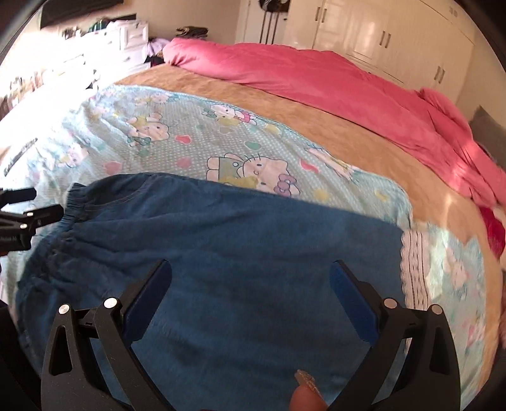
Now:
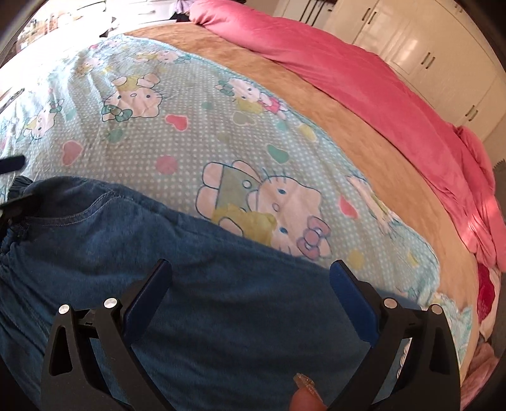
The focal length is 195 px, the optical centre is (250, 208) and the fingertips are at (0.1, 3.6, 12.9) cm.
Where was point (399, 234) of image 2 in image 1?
[362, 179]
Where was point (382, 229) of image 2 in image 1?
[343, 177]
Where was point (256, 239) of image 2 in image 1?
[247, 190]
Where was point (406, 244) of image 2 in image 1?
[371, 185]
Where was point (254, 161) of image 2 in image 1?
[238, 152]
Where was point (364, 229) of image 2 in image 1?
[325, 177]
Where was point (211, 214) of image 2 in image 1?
[217, 181]
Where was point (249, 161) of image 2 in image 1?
[235, 153]
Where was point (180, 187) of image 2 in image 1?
[195, 172]
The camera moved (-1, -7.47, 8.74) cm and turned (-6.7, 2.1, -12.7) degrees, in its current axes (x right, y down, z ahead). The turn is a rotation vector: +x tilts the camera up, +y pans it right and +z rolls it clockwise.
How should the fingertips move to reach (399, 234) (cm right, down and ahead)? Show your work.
Same point in image 1: (362, 179)
Lens distortion: too large to triangulate
Depth by eye ≈ 20.1 cm
Right of the camera ≈ 19.7 cm
Down from the camera ≈ 3.5 cm
From the fingertips = (right, down, depth) - fingertips = (19.7, 3.5, 20.1) - (0.1, 3.6, 12.9) = (19.6, -0.1, 7.2) cm
Between the fingers? no
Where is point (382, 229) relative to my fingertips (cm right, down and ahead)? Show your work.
Same point in image 1: (343, 177)
Lens distortion: too large to triangulate
Depth by eye ≈ 19.0 cm
Right of the camera ≈ 15.4 cm
Down from the camera ≈ 2.5 cm
From the fingertips = (right, down, depth) - fingertips = (15.4, 2.5, 19.0) - (0.1, 3.6, 12.9) = (15.3, -1.1, 6.1) cm
Between the fingers? no
